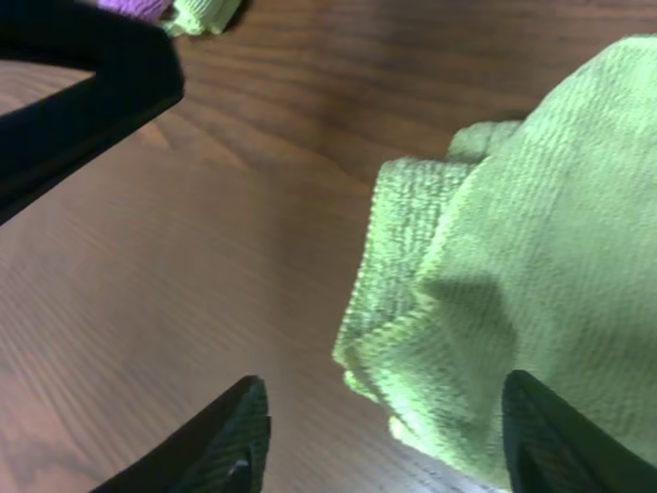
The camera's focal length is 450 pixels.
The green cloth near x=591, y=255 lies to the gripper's right.
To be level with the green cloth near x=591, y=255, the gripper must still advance 0.026 m.
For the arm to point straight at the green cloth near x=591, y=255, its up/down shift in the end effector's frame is 0.024 m up.
